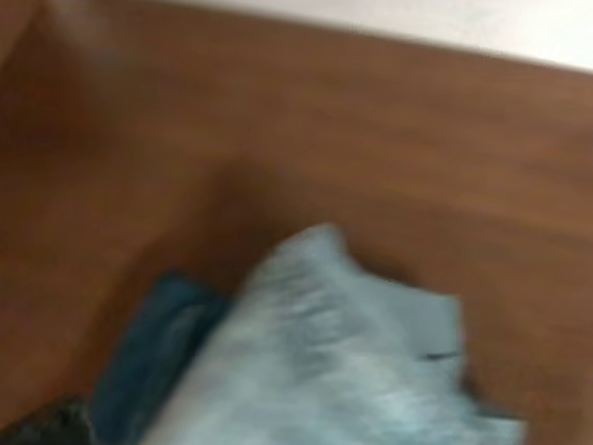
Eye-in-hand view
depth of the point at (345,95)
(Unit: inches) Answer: It's roughly 17 inches from the lens.
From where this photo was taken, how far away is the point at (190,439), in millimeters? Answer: Depth: 255 millimeters.
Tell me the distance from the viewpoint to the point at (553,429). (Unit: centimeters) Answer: 32 centimeters, roughly.
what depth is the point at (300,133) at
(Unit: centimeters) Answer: 43 centimeters from the camera.
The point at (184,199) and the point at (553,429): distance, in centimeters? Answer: ~31 centimeters
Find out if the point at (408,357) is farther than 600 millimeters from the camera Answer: No
